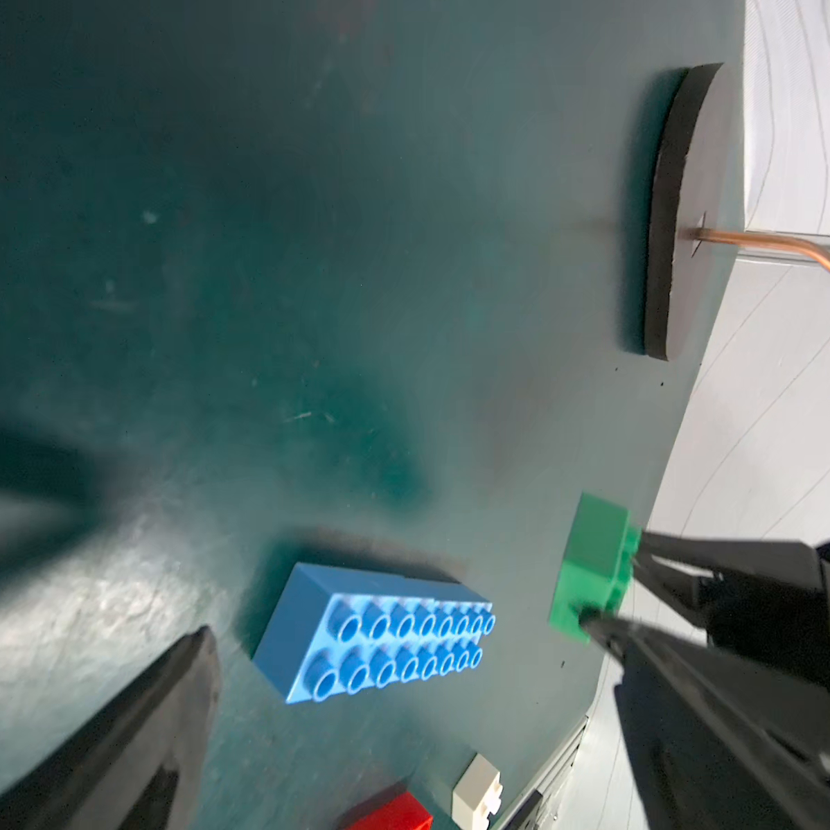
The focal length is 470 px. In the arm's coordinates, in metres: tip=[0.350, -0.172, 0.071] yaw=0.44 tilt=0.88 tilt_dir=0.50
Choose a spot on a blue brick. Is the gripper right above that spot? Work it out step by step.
Blue brick: pixel (360, 630)
Going straight down, the gripper lands at: (258, 540)
Offset right in the image ≈ 0.019 m
Offset up in the image ≈ -0.035 m
Image right, in the arm's axes = (cos(yaw), sin(yaw)) = (cos(0.44), sin(0.44)) = (0.905, 0.426)
Image up, in the arm's axes = (-sin(yaw), cos(yaw)) = (-0.426, 0.905)
Move = offset right × image right + offset up × image up = 0.019 × (0.905, 0.426) + (-0.035) × (-0.426, 0.905) = (0.032, -0.024) m
New position = tip + move = (0.350, -0.172) + (0.032, -0.024) = (0.382, -0.196) m
Distance to move = √(0.032² + (-0.024)²) = 0.040 m
Lined up (within 0.02 m)? 0.040 ≥ 0.02, so no
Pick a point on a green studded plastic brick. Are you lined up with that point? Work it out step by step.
Green studded plastic brick: pixel (601, 544)
Going straight down, the gripper lands at: (258, 540)
Offset right in the image ≈ 0.098 m
Offset up in the image ≈ -0.029 m
Image right, in the arm's axes = (cos(yaw), sin(yaw)) = (cos(0.44), sin(0.44)) = (0.905, 0.426)
Image up, in the arm's axes = (-sin(yaw), cos(yaw)) = (-0.426, 0.905)
Move = offset right × image right + offset up × image up = 0.098 × (0.905, 0.426) + (-0.029) × (-0.426, 0.905) = (0.101, 0.016) m
New position = tip + move = (0.350, -0.172) + (0.101, 0.016) = (0.451, -0.156) m
Distance to move = √(0.101² + 0.016²) = 0.102 m
Lined up (within 0.02 m)? 0.102 ≥ 0.02, so no
